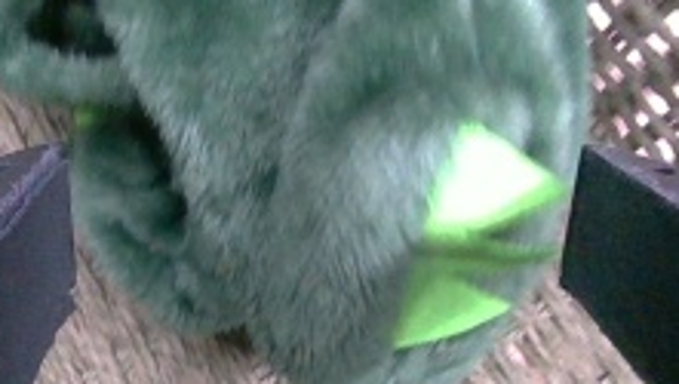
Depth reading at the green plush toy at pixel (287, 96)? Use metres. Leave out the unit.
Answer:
0.132
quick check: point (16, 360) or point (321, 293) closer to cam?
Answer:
point (16, 360)
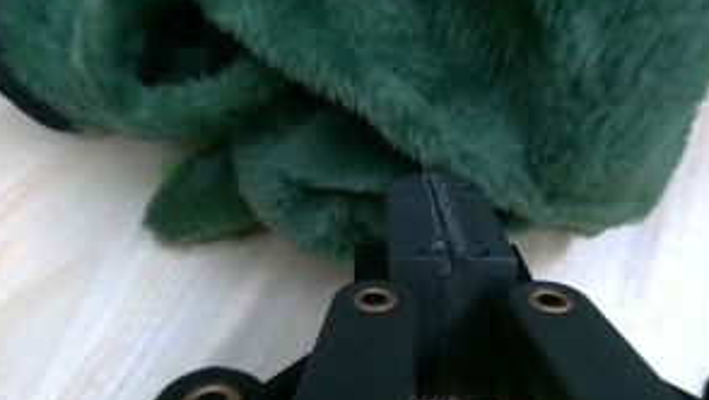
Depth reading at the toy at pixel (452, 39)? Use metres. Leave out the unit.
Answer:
0.114
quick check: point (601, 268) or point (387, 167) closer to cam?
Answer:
point (387, 167)
